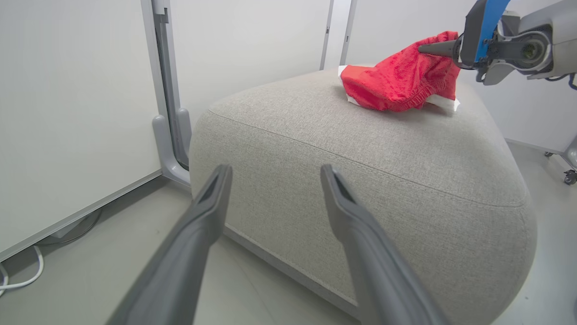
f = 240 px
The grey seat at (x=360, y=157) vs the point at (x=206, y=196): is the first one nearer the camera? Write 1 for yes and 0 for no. 0
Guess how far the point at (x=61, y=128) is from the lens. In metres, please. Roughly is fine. About 0.43 m.
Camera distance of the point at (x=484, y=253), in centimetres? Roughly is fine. About 24 cm.
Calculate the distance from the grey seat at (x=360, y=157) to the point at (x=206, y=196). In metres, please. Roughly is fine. About 0.25 m.
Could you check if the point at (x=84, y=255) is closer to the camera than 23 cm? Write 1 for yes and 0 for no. 0
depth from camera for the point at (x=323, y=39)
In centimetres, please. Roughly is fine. About 136 cm.
